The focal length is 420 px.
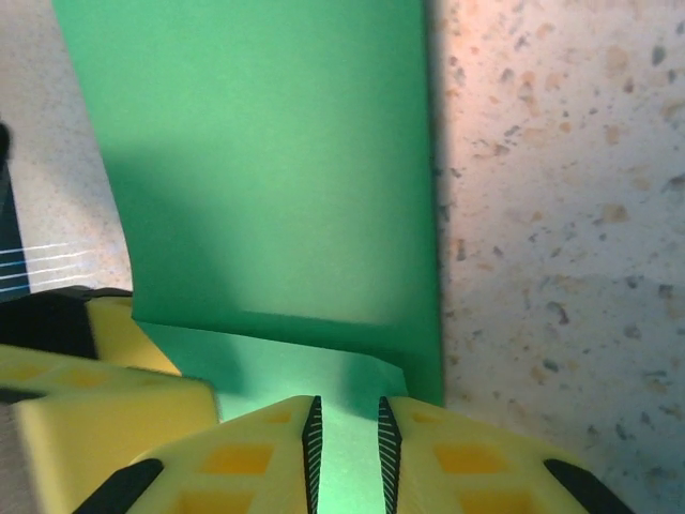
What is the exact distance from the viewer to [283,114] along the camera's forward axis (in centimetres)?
10.2

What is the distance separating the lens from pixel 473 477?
0.191ft

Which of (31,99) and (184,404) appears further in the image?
(31,99)

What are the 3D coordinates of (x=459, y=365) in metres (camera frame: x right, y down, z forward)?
(0.026, 0.023, 0.092)

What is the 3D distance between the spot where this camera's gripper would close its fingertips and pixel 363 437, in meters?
0.02

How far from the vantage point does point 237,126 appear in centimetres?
11.2

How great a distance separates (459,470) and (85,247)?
0.32 metres

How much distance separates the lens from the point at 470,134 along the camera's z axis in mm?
81

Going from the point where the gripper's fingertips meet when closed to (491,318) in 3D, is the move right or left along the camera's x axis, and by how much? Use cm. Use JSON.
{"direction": "right", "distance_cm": 2.9}

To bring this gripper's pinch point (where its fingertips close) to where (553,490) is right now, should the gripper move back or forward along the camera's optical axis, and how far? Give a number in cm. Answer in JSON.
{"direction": "back", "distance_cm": 3.9}

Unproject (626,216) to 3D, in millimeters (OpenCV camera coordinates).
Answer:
(44, -7, 65)

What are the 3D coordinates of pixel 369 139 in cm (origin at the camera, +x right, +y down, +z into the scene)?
(0.6, -2.7, 9.1)

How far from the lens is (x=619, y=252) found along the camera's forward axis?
0.219 ft

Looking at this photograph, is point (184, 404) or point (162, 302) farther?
point (162, 302)

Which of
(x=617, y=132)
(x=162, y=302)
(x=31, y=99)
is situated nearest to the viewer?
(x=617, y=132)

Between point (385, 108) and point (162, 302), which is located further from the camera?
point (162, 302)

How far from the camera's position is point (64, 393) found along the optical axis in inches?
3.36

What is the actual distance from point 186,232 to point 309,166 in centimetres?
5.3

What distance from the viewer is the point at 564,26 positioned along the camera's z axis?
0.218 ft

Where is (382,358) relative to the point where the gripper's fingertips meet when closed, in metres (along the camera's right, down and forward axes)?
(0.008, -0.011, 0.009)

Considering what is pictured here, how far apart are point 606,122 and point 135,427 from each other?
0.11 meters

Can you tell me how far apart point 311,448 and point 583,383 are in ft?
0.17

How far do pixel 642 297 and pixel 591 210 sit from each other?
1.6 cm

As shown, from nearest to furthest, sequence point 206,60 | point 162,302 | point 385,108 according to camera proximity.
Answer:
point 385,108, point 206,60, point 162,302

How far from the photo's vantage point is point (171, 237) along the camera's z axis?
0.14m

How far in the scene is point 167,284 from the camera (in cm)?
14.2

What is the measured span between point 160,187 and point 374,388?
0.09 metres
